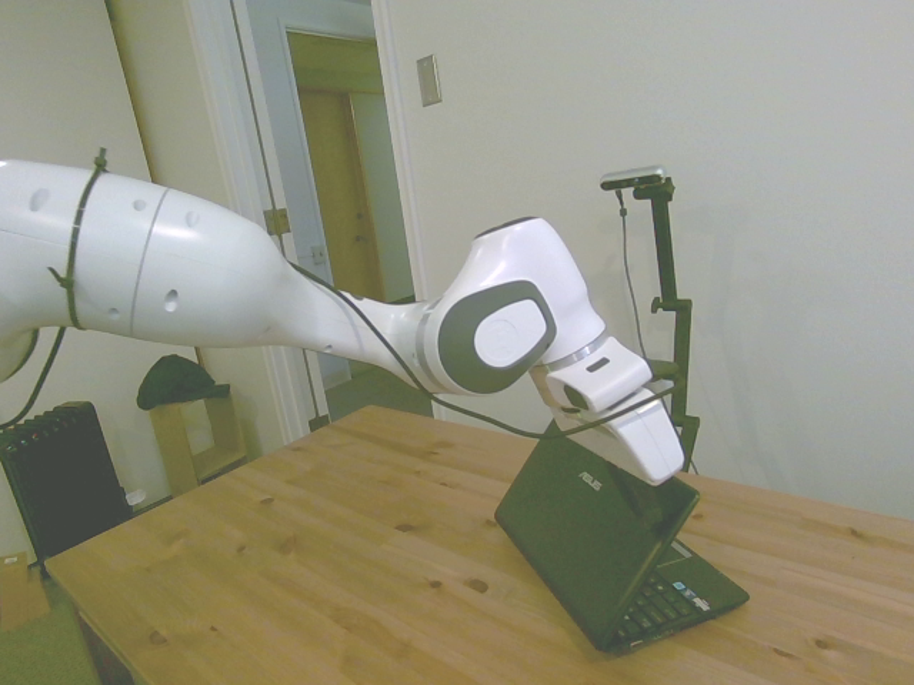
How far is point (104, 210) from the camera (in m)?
0.350
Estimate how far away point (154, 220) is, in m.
0.369
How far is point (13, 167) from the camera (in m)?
0.346
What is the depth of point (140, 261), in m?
0.355
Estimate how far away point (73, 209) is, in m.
0.344
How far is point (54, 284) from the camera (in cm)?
34.6
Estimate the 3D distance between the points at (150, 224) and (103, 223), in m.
0.026
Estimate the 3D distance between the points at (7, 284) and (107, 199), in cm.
7.6
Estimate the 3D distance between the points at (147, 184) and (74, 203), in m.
0.048
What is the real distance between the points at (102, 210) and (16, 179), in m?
0.050
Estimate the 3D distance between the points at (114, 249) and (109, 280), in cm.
2.0
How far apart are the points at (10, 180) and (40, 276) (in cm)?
6.0
